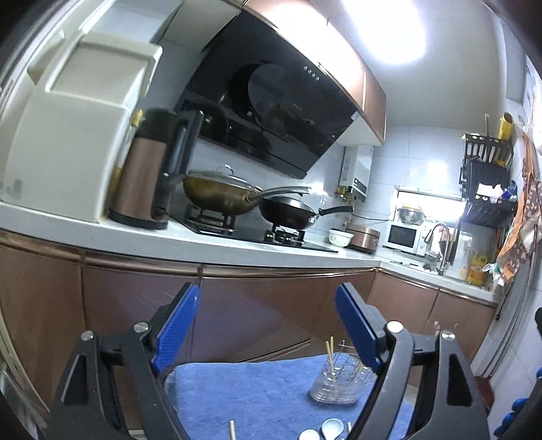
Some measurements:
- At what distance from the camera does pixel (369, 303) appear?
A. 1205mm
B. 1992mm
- A
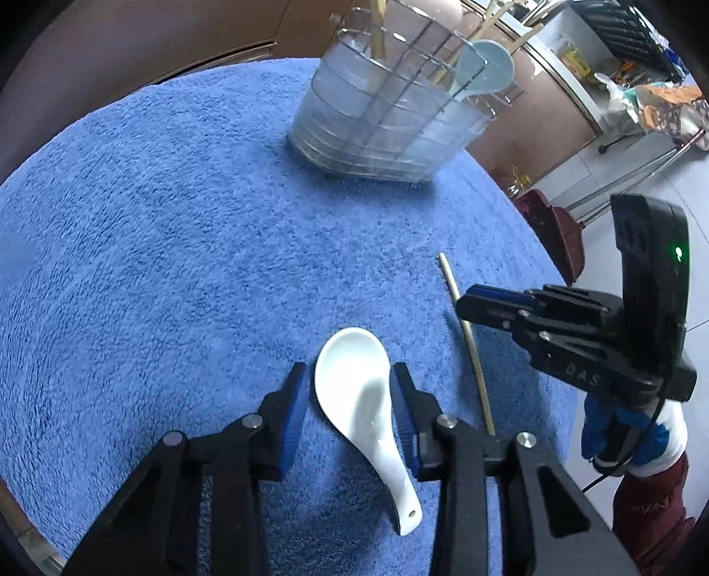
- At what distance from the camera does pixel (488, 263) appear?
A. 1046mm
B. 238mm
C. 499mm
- B
